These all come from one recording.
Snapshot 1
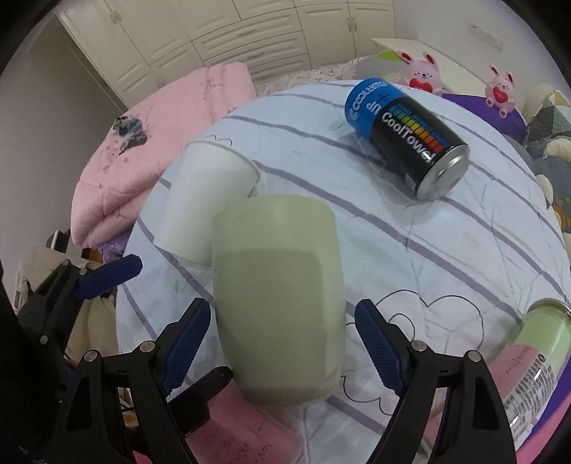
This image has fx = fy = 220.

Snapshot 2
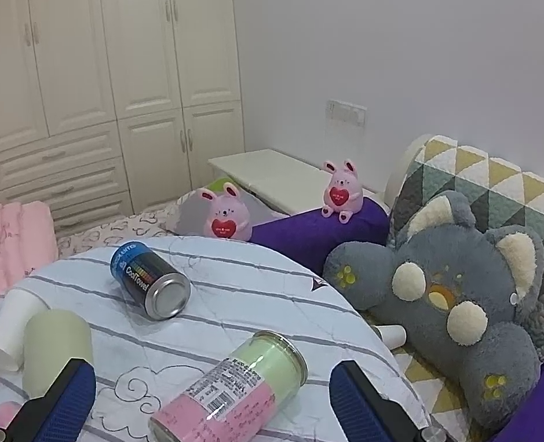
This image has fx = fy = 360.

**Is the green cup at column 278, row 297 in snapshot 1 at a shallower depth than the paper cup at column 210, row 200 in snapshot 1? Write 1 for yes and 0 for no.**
1

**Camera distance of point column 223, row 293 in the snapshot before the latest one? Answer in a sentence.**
Its depth is about 10.6cm.

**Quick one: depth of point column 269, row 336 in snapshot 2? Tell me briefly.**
Approximately 30.9cm.

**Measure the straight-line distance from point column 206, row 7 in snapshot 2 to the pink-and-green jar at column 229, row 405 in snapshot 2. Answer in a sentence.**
It comes to 220.8cm.

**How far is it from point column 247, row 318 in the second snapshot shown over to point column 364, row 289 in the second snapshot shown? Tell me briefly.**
Just about 52.1cm.

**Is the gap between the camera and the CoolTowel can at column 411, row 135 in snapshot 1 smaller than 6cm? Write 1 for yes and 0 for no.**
0

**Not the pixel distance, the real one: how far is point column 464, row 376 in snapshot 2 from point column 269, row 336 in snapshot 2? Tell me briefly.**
56.7cm

